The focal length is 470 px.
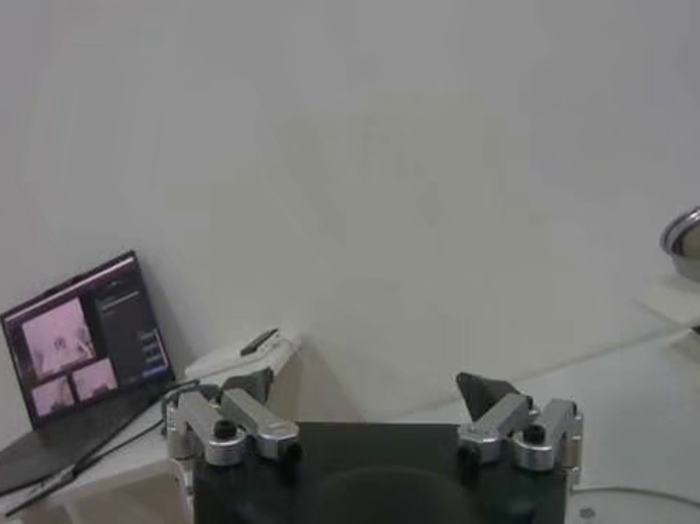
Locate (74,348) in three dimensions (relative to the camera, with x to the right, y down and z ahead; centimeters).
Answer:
(-52.7, 16.5, 88.9)

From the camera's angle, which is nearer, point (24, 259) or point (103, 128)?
point (103, 128)

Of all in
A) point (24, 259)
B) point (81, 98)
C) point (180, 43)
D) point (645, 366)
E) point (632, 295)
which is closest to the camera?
point (645, 366)

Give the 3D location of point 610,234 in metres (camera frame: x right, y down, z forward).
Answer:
(0.381, -0.041, 0.682)

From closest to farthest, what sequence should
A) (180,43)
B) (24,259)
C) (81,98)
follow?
(180,43), (81,98), (24,259)

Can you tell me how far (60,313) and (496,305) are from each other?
80.3cm

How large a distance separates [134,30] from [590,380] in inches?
35.50

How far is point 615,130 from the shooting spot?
2.148 feet

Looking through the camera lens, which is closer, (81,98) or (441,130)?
(441,130)

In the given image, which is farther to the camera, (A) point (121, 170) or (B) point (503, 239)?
(A) point (121, 170)

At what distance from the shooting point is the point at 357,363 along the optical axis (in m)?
0.807

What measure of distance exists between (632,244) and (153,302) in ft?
2.650

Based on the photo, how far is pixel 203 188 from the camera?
807 mm

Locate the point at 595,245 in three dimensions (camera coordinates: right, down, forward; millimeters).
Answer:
(362, -24, 689)

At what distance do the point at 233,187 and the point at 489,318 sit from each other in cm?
47.4

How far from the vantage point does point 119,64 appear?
79.5cm

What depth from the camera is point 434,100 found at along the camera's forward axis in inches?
27.50

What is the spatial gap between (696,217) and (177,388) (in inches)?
29.24

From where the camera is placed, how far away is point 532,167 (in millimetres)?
688

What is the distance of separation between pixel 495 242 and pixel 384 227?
0.569 ft

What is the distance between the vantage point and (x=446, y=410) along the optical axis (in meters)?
0.754

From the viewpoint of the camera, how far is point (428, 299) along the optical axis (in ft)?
2.489

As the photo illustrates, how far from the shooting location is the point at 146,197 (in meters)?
0.833
